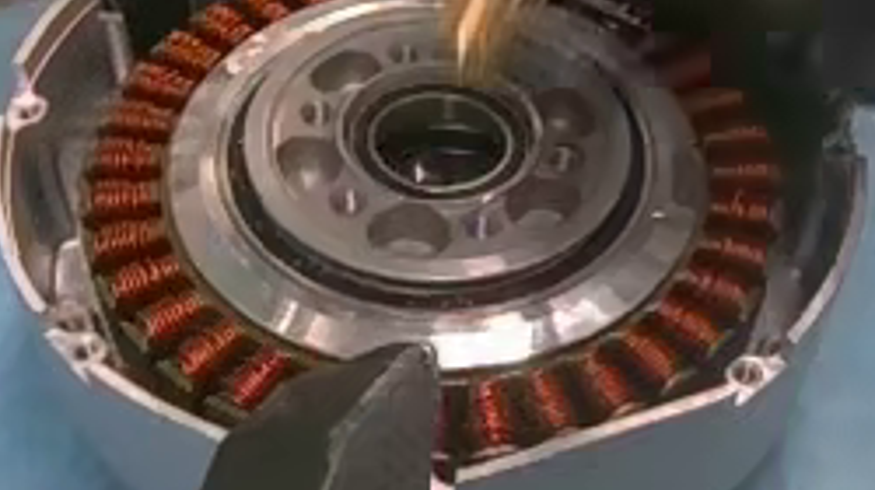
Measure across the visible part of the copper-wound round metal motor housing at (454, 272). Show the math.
Physical size: about 8.7 cm
Opposite edges: (5, 110), (792, 394)
Apparent size = sqrt((792 - 5)^2 + (394 - 110)^2) = 837 px
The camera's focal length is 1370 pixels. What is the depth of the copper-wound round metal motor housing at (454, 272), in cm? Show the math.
Depth = focal length * physical size / apparent size = 1370 * 8.7 / 837 = 14.2 cm
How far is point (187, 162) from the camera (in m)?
0.145
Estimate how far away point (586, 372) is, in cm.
13.4
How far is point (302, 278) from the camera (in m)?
0.137
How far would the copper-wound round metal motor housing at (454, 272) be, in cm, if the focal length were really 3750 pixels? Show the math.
Depth = focal length * physical size / apparent size = 3750 * 8.7 / 837 = 39.0 cm
